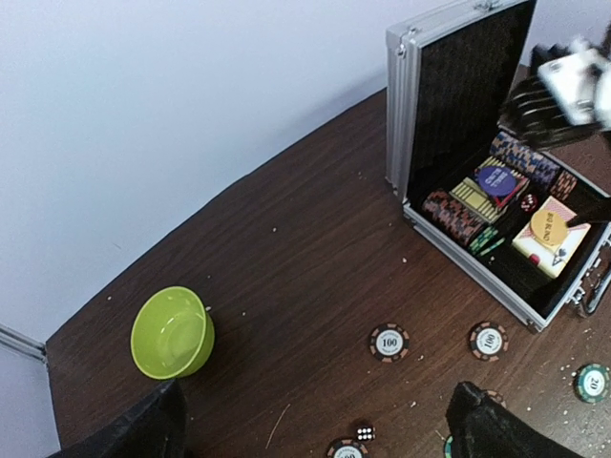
Need depth of the brown table @ (286, 258) from the camera. I need it in cm. Roughly is fine. Reply in plain English.
Looks like 41 centimeters.

Does the camera see the surface at (402, 208) from a shorter distance than the surface at (386, 320)? Reply YES or NO.
NO

Out of the lime-green bowl @ (172, 333) and the surface at (579, 345), which one is the farther away? Reply in plain English.
The lime-green bowl @ (172, 333).

Find the depth of the surface at (326, 182). I need it in cm. Roughly is fine. Reply in plain English.
Depth: 46 centimeters.

Between the lime-green bowl @ (172, 333) and the surface at (505, 21), how far is it (cm)? Roughly is fine. Reply in plain English.
Around 53 centimeters, point to point.

